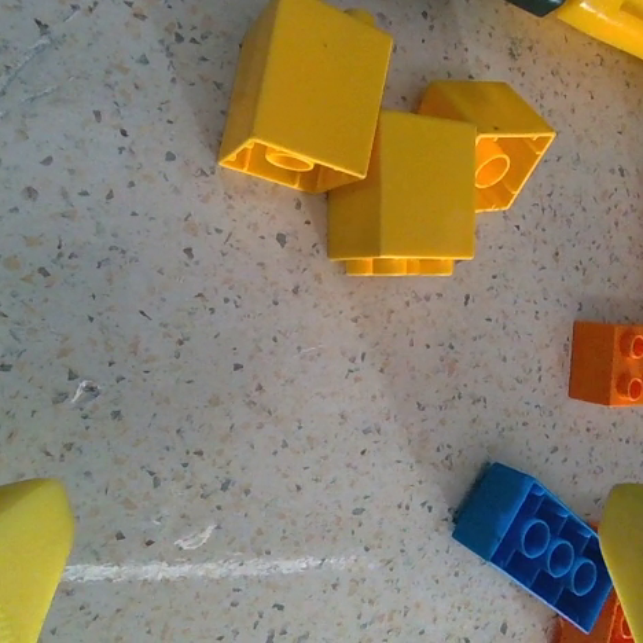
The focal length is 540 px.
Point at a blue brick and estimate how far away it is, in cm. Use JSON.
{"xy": [511, 522], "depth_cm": 18.4}
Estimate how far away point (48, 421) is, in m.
0.136
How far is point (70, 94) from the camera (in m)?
0.134
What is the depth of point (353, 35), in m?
0.132
